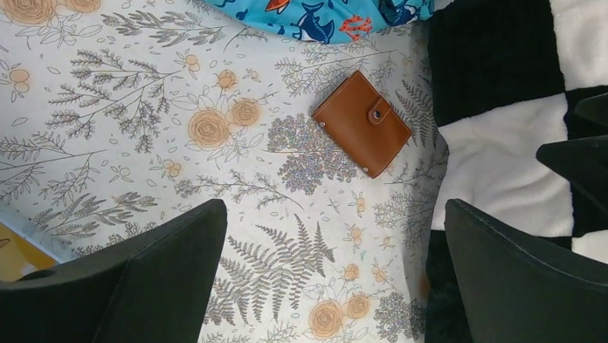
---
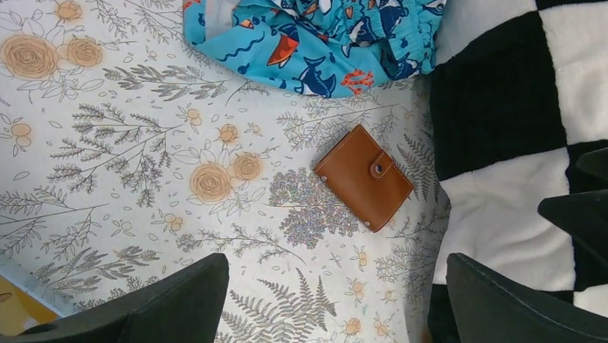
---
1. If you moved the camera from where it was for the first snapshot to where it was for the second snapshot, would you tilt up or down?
Up
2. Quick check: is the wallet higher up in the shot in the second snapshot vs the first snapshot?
No
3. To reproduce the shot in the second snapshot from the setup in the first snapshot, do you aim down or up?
Up
